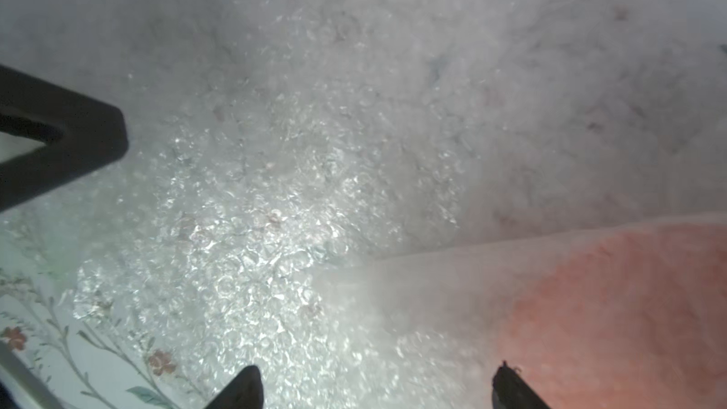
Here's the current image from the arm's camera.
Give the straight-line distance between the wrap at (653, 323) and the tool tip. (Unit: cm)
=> 16.9 cm
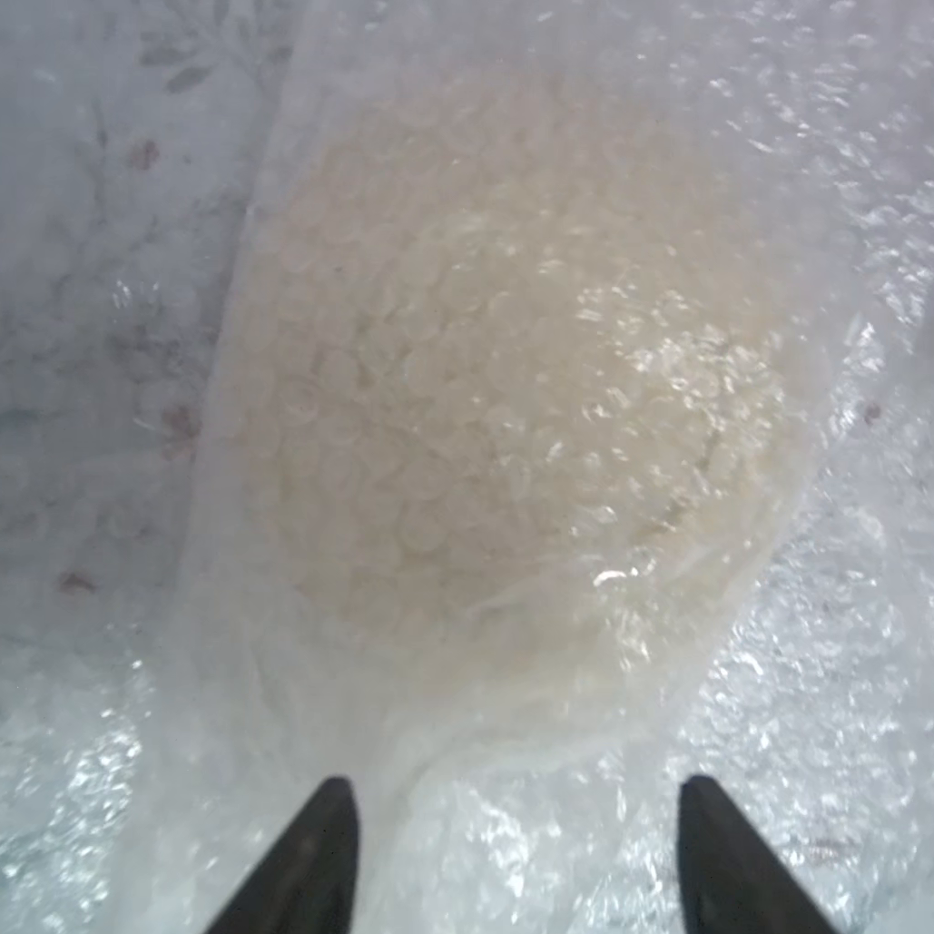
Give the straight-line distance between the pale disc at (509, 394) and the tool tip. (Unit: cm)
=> 9.4 cm
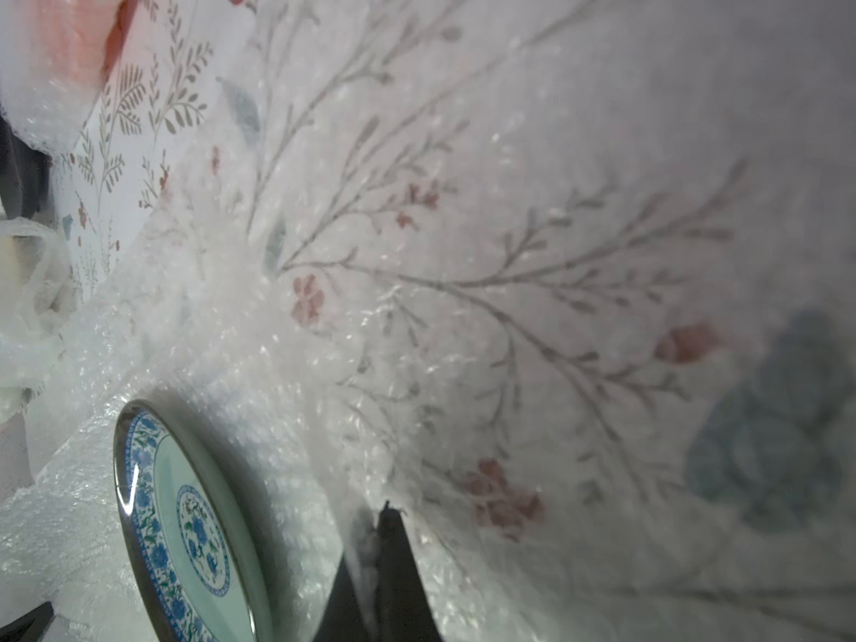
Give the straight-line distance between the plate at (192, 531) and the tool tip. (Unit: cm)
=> 13.3 cm
